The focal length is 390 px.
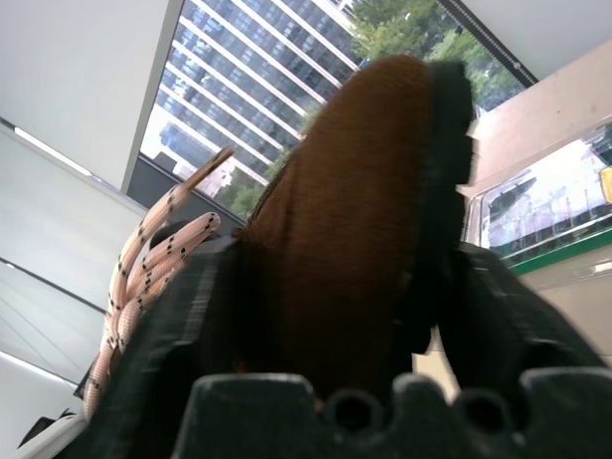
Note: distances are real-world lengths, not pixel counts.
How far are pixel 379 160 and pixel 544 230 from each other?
0.327 metres

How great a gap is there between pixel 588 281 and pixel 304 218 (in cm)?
31.5

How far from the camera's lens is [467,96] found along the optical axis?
0.080 metres

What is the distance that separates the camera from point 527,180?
0.412m

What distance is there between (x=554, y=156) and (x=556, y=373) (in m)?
0.414

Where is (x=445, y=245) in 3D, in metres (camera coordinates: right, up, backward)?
(0.028, -0.003, -0.079)

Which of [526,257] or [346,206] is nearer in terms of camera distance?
[346,206]

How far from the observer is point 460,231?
80 millimetres

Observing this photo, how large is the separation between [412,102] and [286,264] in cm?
4.2

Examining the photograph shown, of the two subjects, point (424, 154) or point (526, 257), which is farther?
point (526, 257)

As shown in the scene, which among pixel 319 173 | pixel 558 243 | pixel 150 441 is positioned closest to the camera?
pixel 150 441

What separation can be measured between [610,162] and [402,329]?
35.5cm

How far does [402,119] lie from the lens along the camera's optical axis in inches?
3.07

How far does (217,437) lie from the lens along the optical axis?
0.169 ft

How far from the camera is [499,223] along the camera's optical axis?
407 mm

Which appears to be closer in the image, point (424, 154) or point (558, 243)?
point (424, 154)

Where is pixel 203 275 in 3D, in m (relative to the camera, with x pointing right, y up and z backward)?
(-0.020, -0.009, -0.077)

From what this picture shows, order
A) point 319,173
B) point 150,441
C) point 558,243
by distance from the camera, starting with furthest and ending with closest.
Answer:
point 558,243, point 319,173, point 150,441

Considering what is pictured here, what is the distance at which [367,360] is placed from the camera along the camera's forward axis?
0.084m

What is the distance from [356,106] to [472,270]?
4.1 cm

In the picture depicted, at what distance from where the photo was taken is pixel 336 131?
8.3 cm

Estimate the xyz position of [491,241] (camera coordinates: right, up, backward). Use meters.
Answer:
(0.189, -0.012, -0.400)

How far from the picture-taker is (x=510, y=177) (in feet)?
1.471
